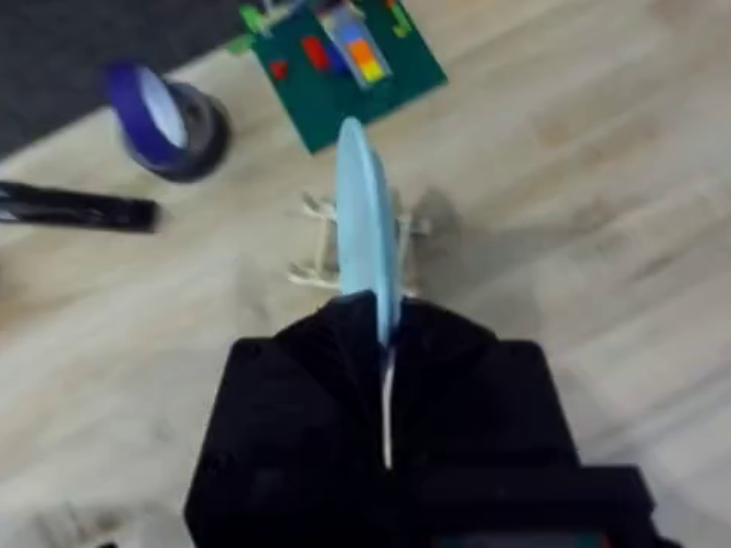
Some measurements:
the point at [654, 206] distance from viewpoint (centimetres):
53
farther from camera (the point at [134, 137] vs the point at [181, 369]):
point at [181, 369]
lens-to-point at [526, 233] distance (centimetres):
54
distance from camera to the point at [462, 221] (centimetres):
55
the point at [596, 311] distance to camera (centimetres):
52
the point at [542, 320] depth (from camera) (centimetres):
53
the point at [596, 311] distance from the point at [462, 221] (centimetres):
15
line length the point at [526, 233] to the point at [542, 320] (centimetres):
9
